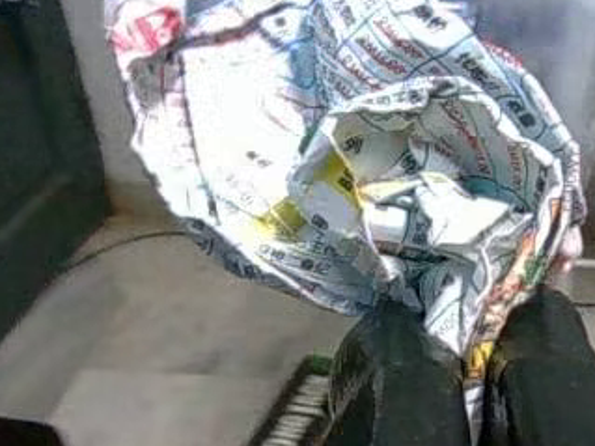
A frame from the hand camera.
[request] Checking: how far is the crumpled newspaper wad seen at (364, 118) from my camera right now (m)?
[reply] About 0.090 m.
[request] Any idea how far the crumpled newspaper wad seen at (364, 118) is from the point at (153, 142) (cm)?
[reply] About 3.0 cm.
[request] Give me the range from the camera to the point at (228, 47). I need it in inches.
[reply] About 4.2 in.
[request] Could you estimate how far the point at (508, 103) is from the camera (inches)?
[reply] About 3.5 in.
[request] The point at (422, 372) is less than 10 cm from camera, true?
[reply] Yes.
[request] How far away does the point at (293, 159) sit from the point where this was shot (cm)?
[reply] About 9.8 cm.
